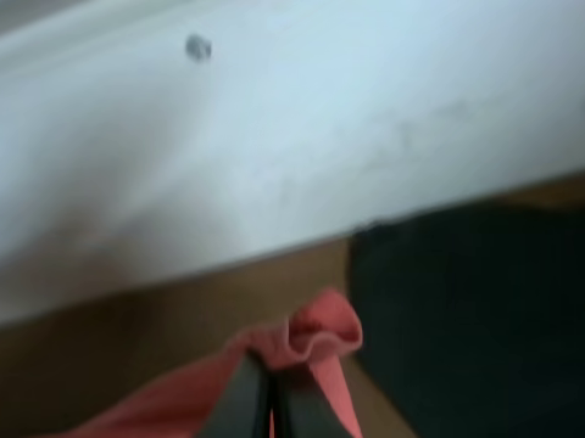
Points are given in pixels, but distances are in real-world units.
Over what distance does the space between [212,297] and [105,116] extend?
309 mm

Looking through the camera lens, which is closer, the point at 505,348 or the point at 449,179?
the point at 505,348

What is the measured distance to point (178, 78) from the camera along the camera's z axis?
0.294 metres

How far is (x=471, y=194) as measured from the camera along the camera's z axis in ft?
1.768

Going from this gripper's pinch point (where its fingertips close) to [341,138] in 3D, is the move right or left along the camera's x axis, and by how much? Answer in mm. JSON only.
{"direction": "right", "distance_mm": 53}

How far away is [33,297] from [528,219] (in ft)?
2.202

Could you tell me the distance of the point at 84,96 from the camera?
0.950 feet

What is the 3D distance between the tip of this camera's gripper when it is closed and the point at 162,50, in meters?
0.249

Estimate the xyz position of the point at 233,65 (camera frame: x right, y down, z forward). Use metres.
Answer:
(-0.045, -0.116, 0.294)

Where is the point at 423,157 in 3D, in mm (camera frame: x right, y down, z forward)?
(145, -68, 446)

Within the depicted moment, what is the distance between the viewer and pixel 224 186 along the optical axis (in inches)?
16.52

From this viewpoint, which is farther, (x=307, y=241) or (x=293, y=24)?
(x=307, y=241)

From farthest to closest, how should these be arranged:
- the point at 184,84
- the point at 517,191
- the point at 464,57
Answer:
the point at 517,191, the point at 464,57, the point at 184,84

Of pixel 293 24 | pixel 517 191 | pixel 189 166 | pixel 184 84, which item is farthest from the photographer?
pixel 517 191

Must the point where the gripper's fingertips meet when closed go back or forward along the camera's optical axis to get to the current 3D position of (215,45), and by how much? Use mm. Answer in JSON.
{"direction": "forward", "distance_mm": 183}

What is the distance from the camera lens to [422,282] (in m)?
0.490

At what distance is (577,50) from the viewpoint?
0.355 m

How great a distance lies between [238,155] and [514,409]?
377mm

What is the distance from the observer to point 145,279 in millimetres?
564

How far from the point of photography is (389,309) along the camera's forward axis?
0.479 meters

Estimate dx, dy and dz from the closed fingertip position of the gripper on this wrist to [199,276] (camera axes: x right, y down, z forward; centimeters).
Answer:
(-13.0, 4.9, 47.2)

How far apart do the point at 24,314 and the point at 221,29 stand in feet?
1.829

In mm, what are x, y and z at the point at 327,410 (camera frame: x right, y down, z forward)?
(5, 30, 62)

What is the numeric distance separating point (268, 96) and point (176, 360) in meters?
0.369

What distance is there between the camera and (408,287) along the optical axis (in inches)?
19.29

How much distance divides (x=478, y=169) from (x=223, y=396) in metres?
0.494
